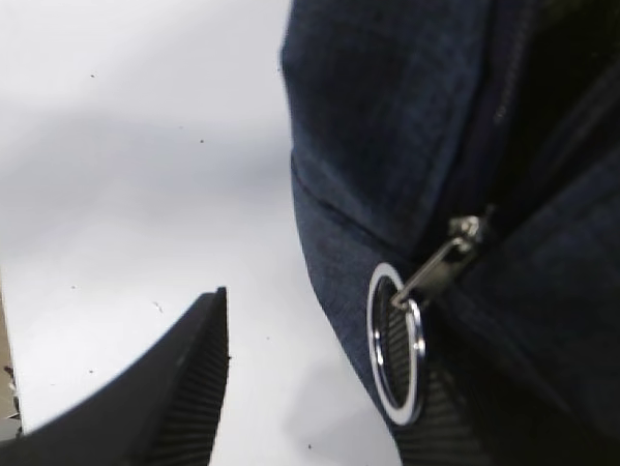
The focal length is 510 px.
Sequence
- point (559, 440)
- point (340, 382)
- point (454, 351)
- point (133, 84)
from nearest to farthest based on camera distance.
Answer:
point (559, 440)
point (454, 351)
point (340, 382)
point (133, 84)

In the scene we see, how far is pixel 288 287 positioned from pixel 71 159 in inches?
5.23

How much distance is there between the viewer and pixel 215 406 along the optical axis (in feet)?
0.357

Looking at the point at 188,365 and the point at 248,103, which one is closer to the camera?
the point at 188,365

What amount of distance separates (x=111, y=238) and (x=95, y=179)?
0.116ft

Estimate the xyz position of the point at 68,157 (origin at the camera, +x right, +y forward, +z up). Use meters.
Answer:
(-0.123, 0.259, 0.038)

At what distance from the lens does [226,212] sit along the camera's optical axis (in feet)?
0.781

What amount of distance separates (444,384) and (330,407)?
0.124m

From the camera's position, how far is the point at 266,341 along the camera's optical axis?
21.0 centimetres

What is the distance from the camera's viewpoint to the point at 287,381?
202mm

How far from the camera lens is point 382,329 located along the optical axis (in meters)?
0.117

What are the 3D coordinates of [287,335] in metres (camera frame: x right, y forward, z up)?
(-0.009, 0.210, -0.042)

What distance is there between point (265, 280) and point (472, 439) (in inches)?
6.31

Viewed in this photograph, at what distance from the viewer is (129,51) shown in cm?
28.9

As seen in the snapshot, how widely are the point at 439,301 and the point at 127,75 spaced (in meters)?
0.244

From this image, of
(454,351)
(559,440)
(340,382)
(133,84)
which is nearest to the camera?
(559,440)

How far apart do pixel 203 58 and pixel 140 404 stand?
0.245 metres

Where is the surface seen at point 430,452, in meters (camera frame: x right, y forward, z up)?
(0.020, 0.088, -0.037)

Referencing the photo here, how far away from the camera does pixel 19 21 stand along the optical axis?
31.0 cm

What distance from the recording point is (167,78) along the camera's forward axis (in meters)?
0.278

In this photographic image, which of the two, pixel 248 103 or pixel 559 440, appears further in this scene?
pixel 248 103

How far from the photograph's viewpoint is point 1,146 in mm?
266

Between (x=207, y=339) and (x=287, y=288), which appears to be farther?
(x=287, y=288)
